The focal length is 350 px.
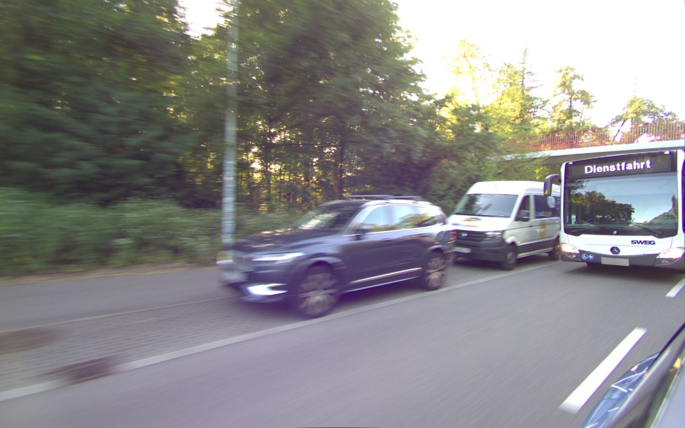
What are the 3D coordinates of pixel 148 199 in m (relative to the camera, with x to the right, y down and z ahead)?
(-4.85, -0.25, 9.07)

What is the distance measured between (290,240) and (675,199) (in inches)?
380

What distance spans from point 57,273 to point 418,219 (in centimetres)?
707

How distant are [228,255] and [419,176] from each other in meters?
11.3

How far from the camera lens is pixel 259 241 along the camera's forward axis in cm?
525

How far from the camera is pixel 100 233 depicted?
7.26 metres

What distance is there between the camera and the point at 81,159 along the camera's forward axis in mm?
7781

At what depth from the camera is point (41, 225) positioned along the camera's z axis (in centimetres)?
678

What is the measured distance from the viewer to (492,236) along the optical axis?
9.53 m

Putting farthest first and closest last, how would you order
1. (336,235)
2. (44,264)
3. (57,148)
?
(57,148) → (44,264) → (336,235)

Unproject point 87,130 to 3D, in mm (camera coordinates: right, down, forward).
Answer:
(-5800, -1787, 8216)

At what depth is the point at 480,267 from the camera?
32.3 ft

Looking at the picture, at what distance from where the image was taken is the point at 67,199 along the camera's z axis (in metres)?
8.03

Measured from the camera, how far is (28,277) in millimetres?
6469

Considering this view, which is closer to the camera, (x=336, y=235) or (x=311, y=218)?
(x=336, y=235)

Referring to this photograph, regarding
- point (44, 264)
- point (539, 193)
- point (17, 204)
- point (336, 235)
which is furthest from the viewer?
point (539, 193)

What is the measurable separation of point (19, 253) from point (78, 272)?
0.97 metres

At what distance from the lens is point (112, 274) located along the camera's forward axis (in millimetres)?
7071

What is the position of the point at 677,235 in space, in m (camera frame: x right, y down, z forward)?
(7.50, 0.55, 7.82)

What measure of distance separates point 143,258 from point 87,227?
1252 millimetres

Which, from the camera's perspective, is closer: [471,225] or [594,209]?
[471,225]

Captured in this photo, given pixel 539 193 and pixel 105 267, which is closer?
pixel 105 267

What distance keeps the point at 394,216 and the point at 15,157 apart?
8.88m
